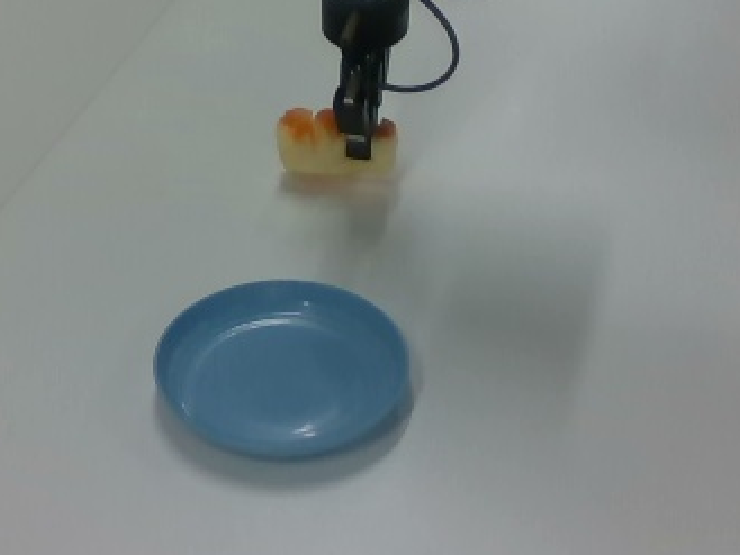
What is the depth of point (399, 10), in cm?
113.6
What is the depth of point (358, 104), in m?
1.15
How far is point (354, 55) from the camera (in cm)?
115.4
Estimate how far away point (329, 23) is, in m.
1.15
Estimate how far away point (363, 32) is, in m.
1.14
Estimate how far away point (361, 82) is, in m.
1.17
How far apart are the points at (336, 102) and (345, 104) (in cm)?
0.9
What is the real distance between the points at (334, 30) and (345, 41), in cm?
1.3
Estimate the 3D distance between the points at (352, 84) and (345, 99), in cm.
1.6
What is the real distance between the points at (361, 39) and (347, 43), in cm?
1.3
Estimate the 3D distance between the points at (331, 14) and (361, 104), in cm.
7.9
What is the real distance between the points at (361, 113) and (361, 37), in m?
0.07
